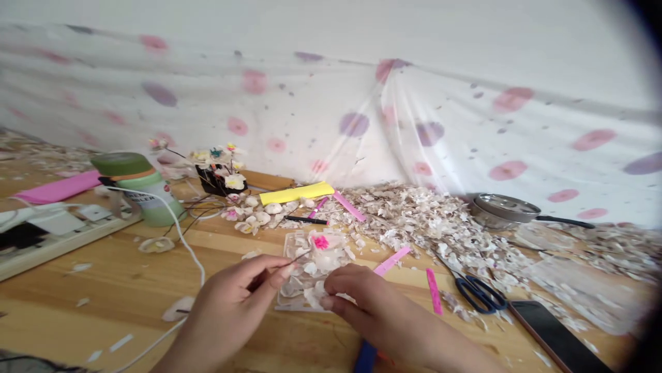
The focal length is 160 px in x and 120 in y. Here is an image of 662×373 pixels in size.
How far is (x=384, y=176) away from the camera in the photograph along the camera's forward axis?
60.4 cm

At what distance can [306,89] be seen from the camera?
1.456 ft

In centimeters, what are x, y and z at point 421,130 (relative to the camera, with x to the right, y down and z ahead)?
(25.9, -22.1, 47.4)

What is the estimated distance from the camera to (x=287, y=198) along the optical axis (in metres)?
0.556

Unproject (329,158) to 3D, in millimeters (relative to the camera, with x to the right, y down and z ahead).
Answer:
(-12, -139, 590)

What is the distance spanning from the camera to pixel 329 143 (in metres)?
0.549

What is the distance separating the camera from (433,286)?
0.359m

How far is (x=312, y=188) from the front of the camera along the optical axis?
1.962 feet

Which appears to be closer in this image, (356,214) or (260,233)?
(260,233)

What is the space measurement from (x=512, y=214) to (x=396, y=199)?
14.08 inches

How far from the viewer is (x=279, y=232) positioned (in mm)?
444

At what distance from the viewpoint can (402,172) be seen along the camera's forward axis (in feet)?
1.894

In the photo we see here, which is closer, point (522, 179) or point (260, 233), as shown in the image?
point (260, 233)

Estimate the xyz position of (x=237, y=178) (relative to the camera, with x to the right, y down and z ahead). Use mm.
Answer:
(-269, -32, 456)

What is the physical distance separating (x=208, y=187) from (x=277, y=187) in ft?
0.729

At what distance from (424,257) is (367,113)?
54.5 centimetres

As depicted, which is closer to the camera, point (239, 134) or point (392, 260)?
point (392, 260)

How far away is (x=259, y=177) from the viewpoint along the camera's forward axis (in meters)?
0.667

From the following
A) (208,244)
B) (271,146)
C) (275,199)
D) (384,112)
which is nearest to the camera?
(208,244)

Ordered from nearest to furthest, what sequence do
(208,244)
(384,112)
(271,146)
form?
(208,244) < (384,112) < (271,146)

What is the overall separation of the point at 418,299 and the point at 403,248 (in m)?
0.136

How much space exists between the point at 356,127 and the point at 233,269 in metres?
0.518

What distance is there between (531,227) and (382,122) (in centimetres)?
75.4
